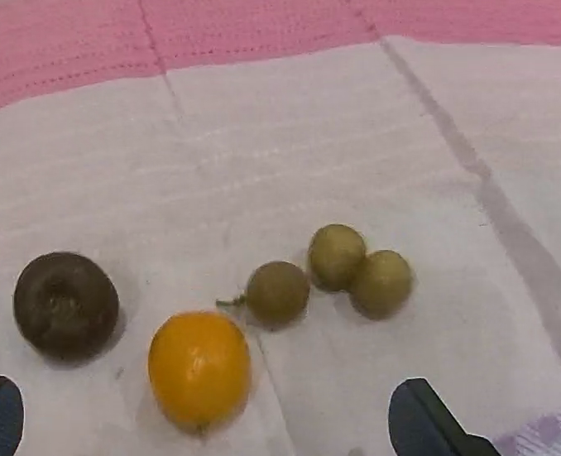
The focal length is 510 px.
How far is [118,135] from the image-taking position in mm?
258

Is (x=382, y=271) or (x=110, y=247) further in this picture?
(x=110, y=247)

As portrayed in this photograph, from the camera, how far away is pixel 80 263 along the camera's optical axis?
17.9 centimetres

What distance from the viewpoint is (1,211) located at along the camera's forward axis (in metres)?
0.223

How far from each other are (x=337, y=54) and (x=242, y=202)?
136 millimetres

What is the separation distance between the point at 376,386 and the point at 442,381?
0.028m

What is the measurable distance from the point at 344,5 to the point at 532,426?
302mm

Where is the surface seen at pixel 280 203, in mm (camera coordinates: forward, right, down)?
(238, 0, -12)

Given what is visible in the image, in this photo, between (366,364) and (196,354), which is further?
(366,364)

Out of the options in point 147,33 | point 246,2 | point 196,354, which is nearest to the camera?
point 196,354

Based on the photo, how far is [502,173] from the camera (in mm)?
262

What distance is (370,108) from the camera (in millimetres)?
284

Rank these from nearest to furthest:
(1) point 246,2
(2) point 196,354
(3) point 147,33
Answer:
1. (2) point 196,354
2. (3) point 147,33
3. (1) point 246,2

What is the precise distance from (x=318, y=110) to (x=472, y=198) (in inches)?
3.78

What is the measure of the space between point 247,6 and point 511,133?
0.199 metres

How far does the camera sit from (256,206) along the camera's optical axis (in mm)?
236

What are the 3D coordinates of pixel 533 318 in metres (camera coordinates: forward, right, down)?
(0.212, 0.118, 0.040)

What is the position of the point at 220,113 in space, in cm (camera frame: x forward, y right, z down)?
(27.2, -3.2, -6.2)

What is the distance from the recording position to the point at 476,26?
1.174ft

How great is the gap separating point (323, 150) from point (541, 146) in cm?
14.1

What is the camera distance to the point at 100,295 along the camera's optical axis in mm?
178

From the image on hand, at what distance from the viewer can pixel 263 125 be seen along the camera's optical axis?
268 mm
